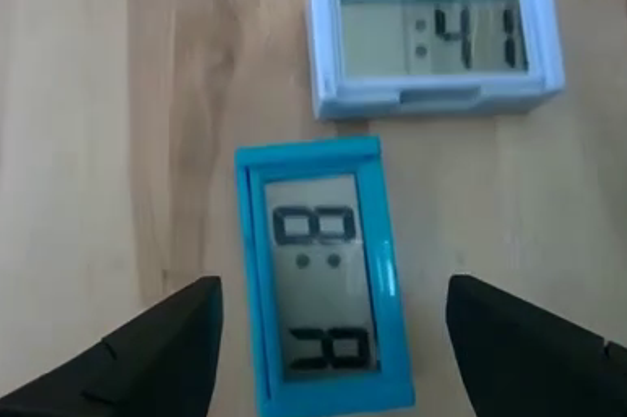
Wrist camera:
To face the grey display at (434, 41) head-on, the hand should translate 3 cm right and 5 cm up.
The range from the camera to the grey display at (434, 41) is 13 cm.
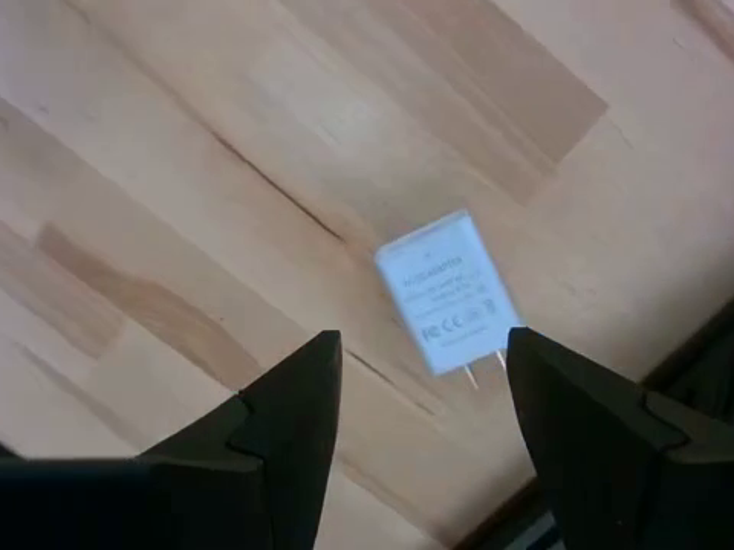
The range from the camera to the white charger at (448, 312) is 17 cm.
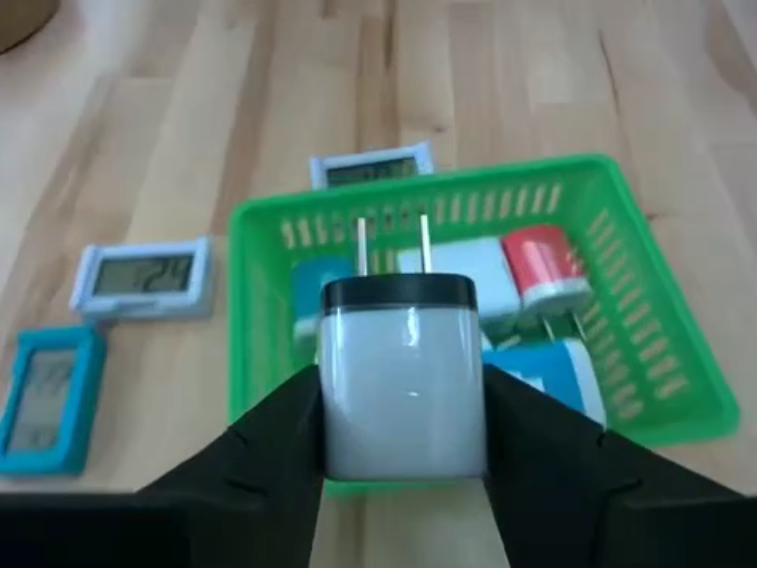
The range from the camera to the charger at (402, 378) is 8 cm.
